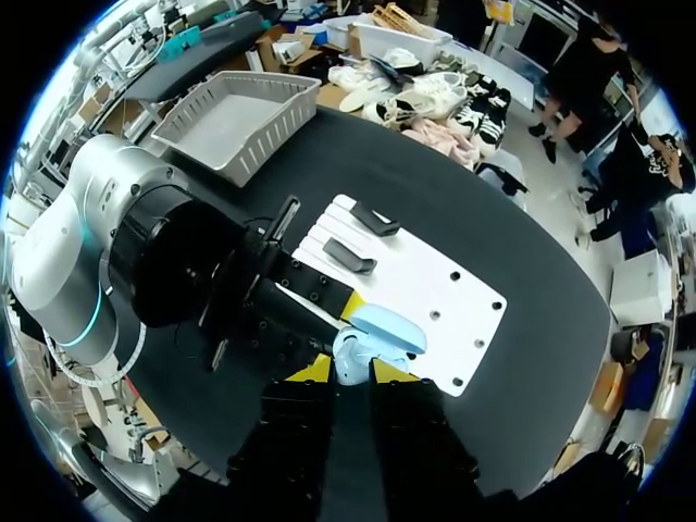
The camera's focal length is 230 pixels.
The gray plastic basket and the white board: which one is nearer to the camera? For the gray plastic basket versus the white board, closer to the camera is the white board.
